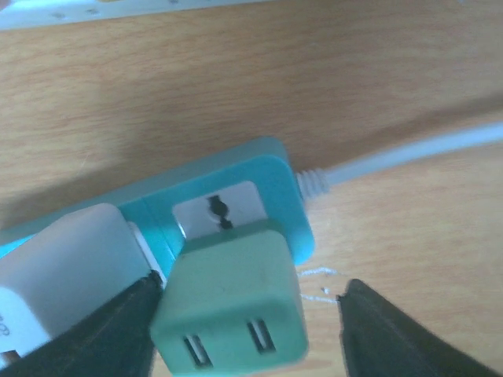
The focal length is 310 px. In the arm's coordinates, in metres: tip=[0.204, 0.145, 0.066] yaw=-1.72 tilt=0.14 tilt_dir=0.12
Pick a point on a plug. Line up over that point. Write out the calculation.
Plug: pixel (229, 317)
Spot straight below the gripper: (251, 295)
Gap right in the picture: about -0.005 m
Gap up in the picture: about 0.006 m (measured parallel to the ground, though from here the point appears below the landing spot)
Picture right, in the arm's axes = (cos(yaw), sin(yaw)) = (cos(-1.72), sin(-1.72)) = (-0.149, -0.989)
Picture up, in the arm's axes = (-sin(yaw), cos(yaw)) = (0.989, -0.149)
Move = gap right * picture right + gap up * picture up = -0.005 * (-0.149, -0.989) + 0.006 * (0.989, -0.149) = (0.007, 0.004) m
Goal = tip + move = (0.204, 0.145) + (0.007, 0.004) = (0.211, 0.149) m
Length of the move = sqrt(0.007^2 + 0.004^2) = 0.008 m
Lined up before moving (within 0.02 m)? 0.008 < 0.02, so yes
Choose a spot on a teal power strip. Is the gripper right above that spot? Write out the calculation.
Teal power strip: pixel (145, 202)
Spot straight below the gripper: (251, 295)
Gap right in the picture: about -0.040 m
Gap up in the picture: about 0.020 m
Picture right, in the arm's axes = (cos(yaw), sin(yaw)) = (cos(-1.72), sin(-1.72)) = (-0.149, -0.989)
Picture up, in the arm's axes = (-sin(yaw), cos(yaw)) = (0.989, -0.149)
Move = gap right * picture right + gap up * picture up = -0.040 * (-0.149, -0.989) + 0.020 * (0.989, -0.149) = (0.026, 0.037) m
Goal = tip + move = (0.204, 0.145) + (0.026, 0.037) = (0.230, 0.182) m
Length of the move = sqrt(0.026^2 + 0.037^2) = 0.045 m
Lined up (within 0.02 m)? 0.045 >= 0.02, so no
